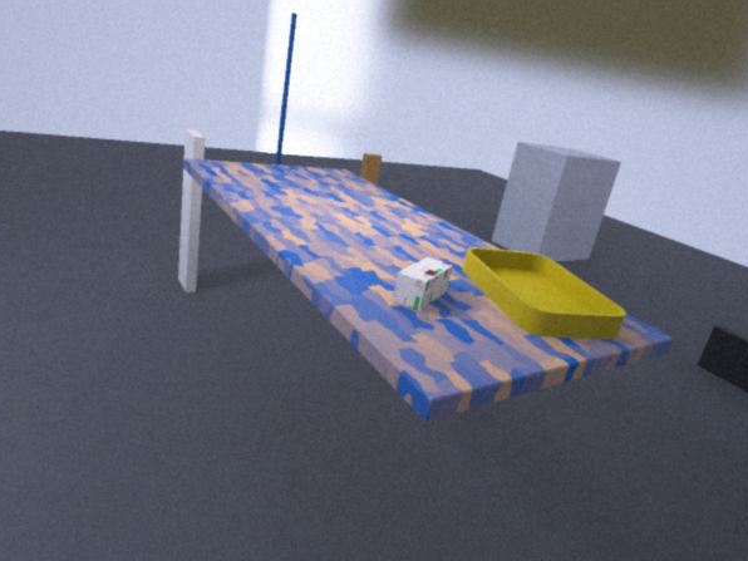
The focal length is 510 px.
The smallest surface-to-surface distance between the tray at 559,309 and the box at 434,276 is 75 mm.
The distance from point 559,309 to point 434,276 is 246 mm.
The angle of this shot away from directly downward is 68 deg.
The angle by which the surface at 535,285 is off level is 0 deg.
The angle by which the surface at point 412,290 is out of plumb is 0 deg.
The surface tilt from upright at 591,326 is 0 deg.
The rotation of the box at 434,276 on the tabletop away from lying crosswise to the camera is 59 deg.
